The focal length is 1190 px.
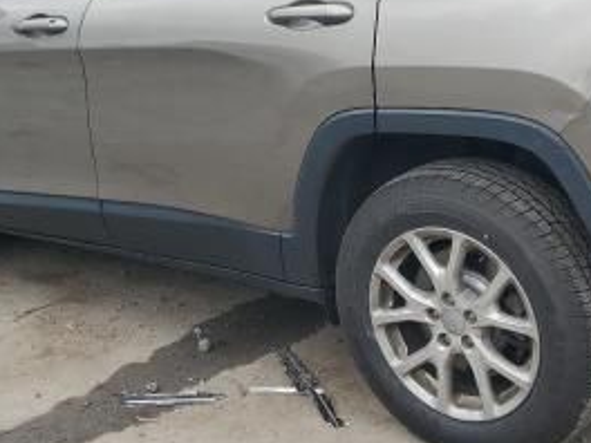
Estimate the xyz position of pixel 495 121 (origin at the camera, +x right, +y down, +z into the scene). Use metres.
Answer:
(0.47, -0.23, 2.78)

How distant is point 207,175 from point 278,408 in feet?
2.36

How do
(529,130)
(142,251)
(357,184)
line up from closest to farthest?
1. (529,130)
2. (357,184)
3. (142,251)

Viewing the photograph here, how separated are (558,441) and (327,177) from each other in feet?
2.95

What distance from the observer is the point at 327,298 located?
11.2ft

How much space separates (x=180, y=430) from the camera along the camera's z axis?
3.51 meters

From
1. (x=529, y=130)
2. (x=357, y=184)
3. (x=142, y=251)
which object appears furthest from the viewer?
(x=142, y=251)

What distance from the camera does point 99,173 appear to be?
383cm

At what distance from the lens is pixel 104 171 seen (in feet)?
12.5

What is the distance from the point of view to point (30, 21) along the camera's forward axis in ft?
12.6

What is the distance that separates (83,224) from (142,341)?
0.46 meters

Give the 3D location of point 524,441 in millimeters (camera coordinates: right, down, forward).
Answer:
(575, 549, 3009)

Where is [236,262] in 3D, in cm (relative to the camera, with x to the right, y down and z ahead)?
(-17, 12, 358)

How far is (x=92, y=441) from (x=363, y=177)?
108cm

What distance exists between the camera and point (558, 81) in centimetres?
264

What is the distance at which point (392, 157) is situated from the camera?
10.6 ft

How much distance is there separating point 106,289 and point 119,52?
132cm

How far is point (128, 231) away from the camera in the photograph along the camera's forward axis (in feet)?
12.7

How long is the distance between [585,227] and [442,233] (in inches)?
14.3

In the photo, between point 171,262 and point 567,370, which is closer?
point 567,370

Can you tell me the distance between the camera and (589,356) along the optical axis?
2830 millimetres

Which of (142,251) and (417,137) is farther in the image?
(142,251)

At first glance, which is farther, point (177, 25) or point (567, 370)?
point (177, 25)
